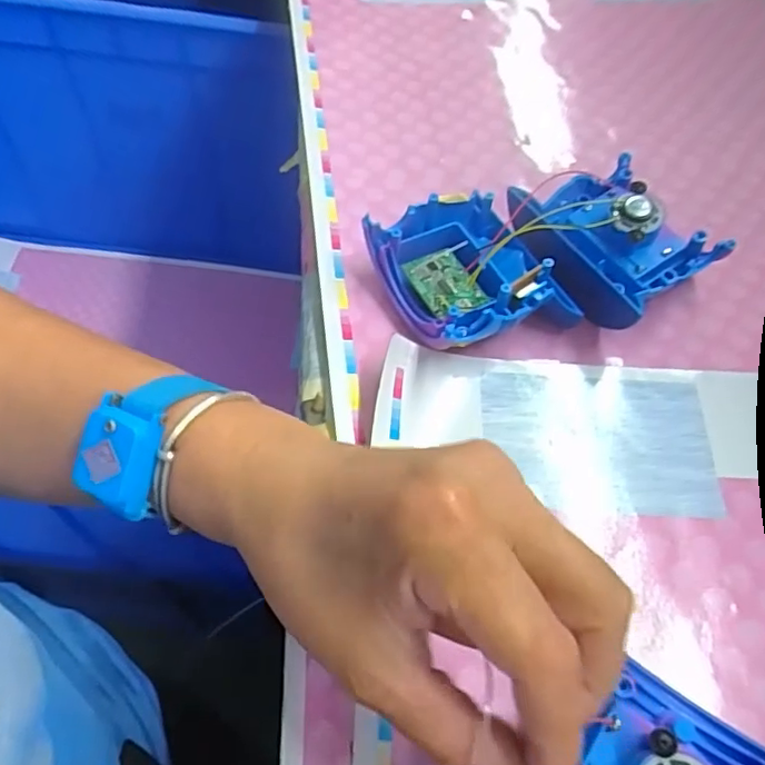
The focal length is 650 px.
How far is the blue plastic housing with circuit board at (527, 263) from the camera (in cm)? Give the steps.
Edge pixels: (397, 315), (733, 240)
Actual size ≈ 17.7 cm
Apparent size = √((733 - 397)² + (315 - 240)²) = 344 px
Distance from the camera = focal length · actual size / apparent size = 650 · 17.7 / 344 = 33.4 cm
